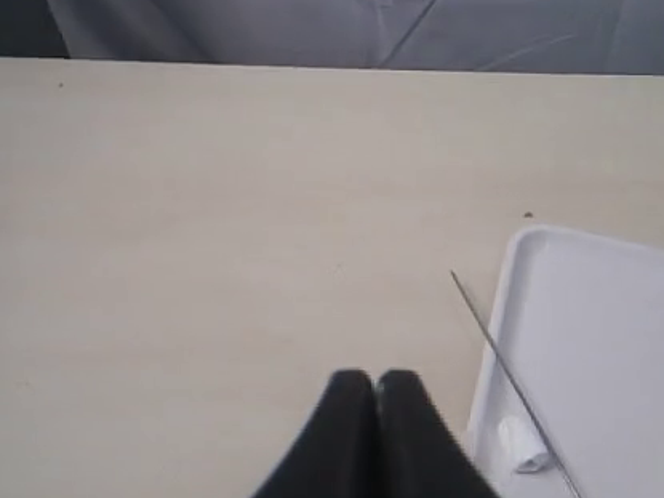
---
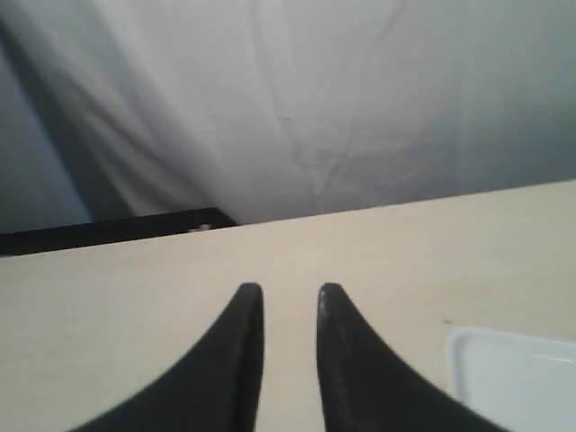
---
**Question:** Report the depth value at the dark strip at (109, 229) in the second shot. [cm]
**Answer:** Measured from the camera, the dark strip at (109, 229) in the second shot is 93 centimeters away.

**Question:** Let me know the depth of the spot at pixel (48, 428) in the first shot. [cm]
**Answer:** From where the picture was taken, the spot at pixel (48, 428) in the first shot is about 42 centimeters away.

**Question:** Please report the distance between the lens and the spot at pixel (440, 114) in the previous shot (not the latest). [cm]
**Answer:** The spot at pixel (440, 114) in the previous shot (not the latest) sits 66 centimeters from the camera.

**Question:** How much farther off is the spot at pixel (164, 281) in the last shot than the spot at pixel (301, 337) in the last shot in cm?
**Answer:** The depth of the spot at pixel (164, 281) in the last shot minus the depth of the spot at pixel (301, 337) in the last shot comes out to 8 centimeters.

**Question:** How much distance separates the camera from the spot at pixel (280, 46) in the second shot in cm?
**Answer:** The spot at pixel (280, 46) in the second shot sits 64 centimeters from the camera.

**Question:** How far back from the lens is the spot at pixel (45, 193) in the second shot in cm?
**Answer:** Looking through the camera, the spot at pixel (45, 193) in the second shot is about 90 centimeters away.

